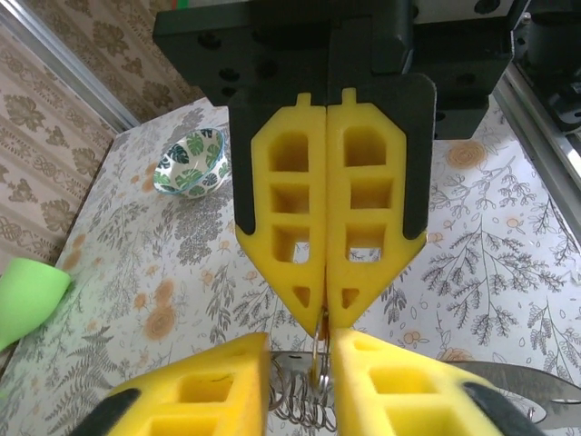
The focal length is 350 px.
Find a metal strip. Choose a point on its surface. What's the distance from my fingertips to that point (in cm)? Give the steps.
Where the fingertips would meet: at (300, 348), depth ≈ 9.4 cm
Metal strip: at (19, 20), depth ≈ 63.8 cm
Ahead = object depth - fingertip depth = 63.8 - 9.4 = 54.4 cm
Right of the fingertips ≈ -50.0 cm
Down from the fingertips ≈ -39.4 cm
Straight-line distance = √(ahead² + right² + down²) = √(54.4² + (-50.0)² + (-39.4)²) = 83.7 cm
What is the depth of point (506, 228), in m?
0.317
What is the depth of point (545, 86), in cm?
37.6
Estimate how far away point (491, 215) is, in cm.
33.0
